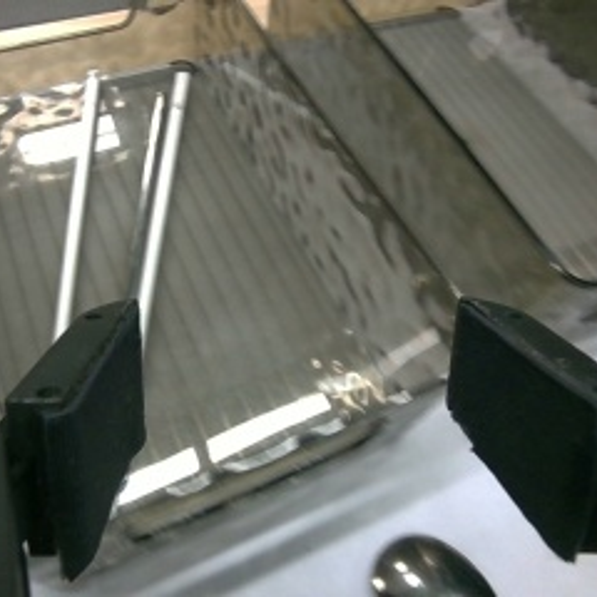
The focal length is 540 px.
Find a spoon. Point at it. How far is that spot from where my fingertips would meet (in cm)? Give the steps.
Where the fingertips would meet: pixel (301, 335), depth ≈ 11.4 cm
Spoon: pixel (426, 573), depth ≈ 19.1 cm
Forward = object depth - fingertip depth = 19.1 - 11.4 = 7.7 cm
Right of the fingertips ≈ 5.1 cm
Down from the fingertips ≈ 9.0 cm
Straight-line distance = √(forward² + right² + down²) = √(7.7² + 5.1² + 9.0²) = 12.9 cm
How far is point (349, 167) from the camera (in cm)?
20.2
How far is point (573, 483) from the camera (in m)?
0.073
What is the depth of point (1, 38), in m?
0.283
